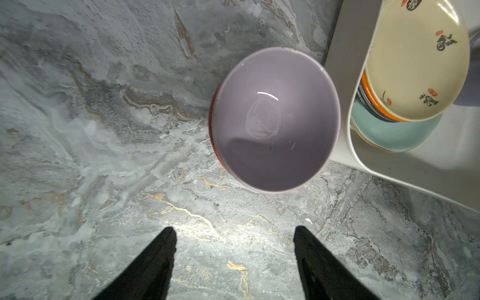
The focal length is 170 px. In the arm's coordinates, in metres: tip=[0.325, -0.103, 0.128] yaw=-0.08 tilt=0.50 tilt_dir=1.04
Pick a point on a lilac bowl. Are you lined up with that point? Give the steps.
Lilac bowl: at (274, 118)
Going straight down, the gripper lands at: (212, 182)
Error right in the image ≈ 0.068 m
Error up in the image ≈ 0.074 m
Image right, in the arm's axes = (cos(yaw), sin(yaw)) = (cos(-0.08), sin(-0.08)) = (0.997, -0.080)
Image up, in the arm's axes = (-sin(yaw), cos(yaw)) = (0.080, 0.997)
Move = error right × image right + error up × image up = 0.068 × (0.997, -0.080) + 0.074 × (0.080, 0.997) = (0.074, 0.068) m
New position = tip + move = (0.325, -0.103) + (0.074, 0.068) = (0.399, -0.035) m
Distance to move = √(0.074² + 0.068²) = 0.100 m
Lined up (within 0.02 m)? 0.100 ≥ 0.02, so no
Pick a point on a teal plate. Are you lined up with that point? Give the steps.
Teal plate: at (397, 136)
Going straight down, the gripper lands at: (212, 182)
Error right in the image ≈ 0.262 m
Error up in the image ≈ 0.052 m
Image right, in the arm's axes = (cos(yaw), sin(yaw)) = (cos(-0.08), sin(-0.08)) = (0.997, -0.080)
Image up, in the arm's axes = (-sin(yaw), cos(yaw)) = (0.080, 0.997)
Move = error right × image right + error up × image up = 0.262 × (0.997, -0.080) + 0.052 × (0.080, 0.997) = (0.265, 0.031) m
New position = tip + move = (0.325, -0.103) + (0.265, 0.031) = (0.590, -0.072) m
Distance to move = √(0.265² + 0.031²) = 0.267 m
Lined up (within 0.02 m)? 0.267 ≥ 0.02, so no
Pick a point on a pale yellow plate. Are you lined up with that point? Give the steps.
Pale yellow plate: at (419, 57)
Going straight down, the gripper lands at: (212, 182)
Error right in the image ≈ 0.269 m
Error up in the image ≈ 0.150 m
Image right, in the arm's axes = (cos(yaw), sin(yaw)) = (cos(-0.08), sin(-0.08)) = (0.997, -0.080)
Image up, in the arm's axes = (-sin(yaw), cos(yaw)) = (0.080, 0.997)
Move = error right × image right + error up × image up = 0.269 × (0.997, -0.080) + 0.150 × (0.080, 0.997) = (0.280, 0.128) m
New position = tip + move = (0.325, -0.103) + (0.280, 0.128) = (0.605, 0.025) m
Distance to move = √(0.280² + 0.128²) = 0.308 m
Lined up (within 0.02 m)? 0.308 ≥ 0.02, so no
